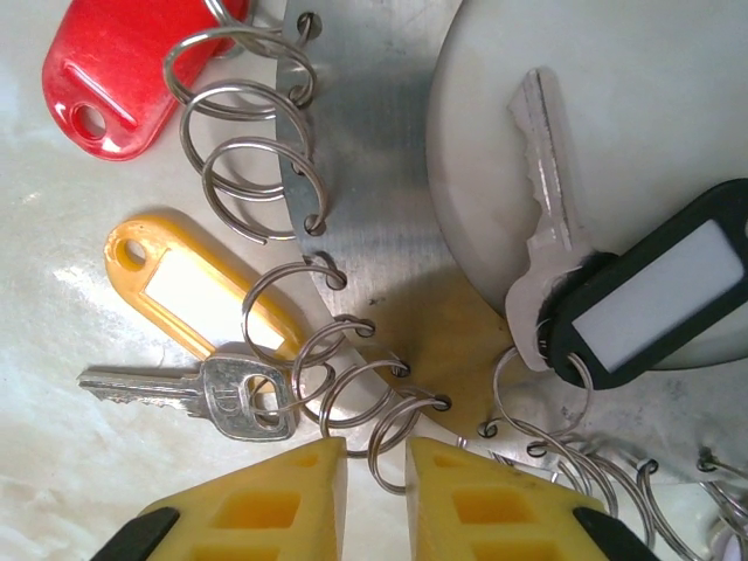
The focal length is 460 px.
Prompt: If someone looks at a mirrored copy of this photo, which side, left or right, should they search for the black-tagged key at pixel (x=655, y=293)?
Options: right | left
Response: left

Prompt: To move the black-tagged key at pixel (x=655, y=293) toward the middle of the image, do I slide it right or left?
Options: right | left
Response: left

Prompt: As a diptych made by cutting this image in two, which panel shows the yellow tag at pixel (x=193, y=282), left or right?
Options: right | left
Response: left

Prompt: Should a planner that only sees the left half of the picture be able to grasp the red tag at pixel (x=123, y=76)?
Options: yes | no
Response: yes

